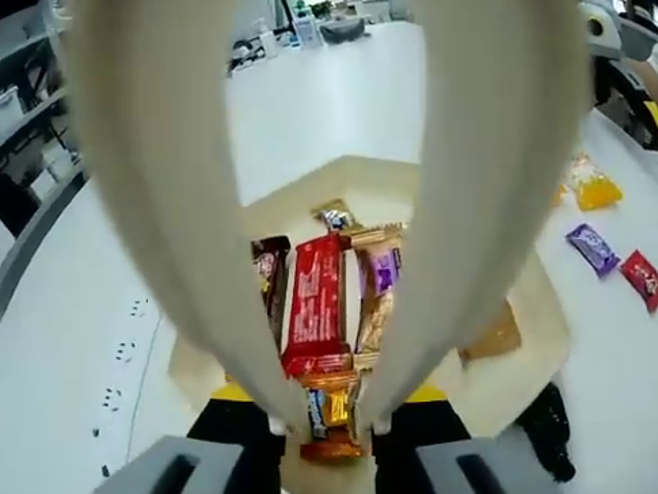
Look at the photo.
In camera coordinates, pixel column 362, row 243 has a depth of one hundred sixty-nine millimetres.
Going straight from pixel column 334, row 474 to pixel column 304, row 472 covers thirteen millimetres.
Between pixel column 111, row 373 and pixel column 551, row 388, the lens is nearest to pixel column 551, row 388.
